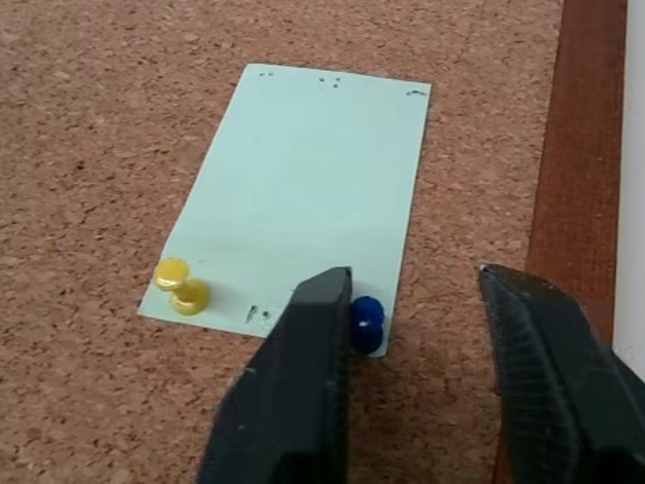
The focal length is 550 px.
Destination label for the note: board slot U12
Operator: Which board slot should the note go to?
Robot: The note should go to board slot U12.
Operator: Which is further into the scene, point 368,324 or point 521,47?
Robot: point 521,47
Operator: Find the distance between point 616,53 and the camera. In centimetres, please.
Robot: 14.1
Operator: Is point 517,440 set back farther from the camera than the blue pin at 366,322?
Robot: no
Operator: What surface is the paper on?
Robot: The paper is on a brown cork board.
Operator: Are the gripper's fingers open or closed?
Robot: Open
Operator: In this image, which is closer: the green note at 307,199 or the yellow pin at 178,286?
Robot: yellow pin
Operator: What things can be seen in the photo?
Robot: Pale green paper, yellow push pin, blue push pin, cork board, gripper fingers
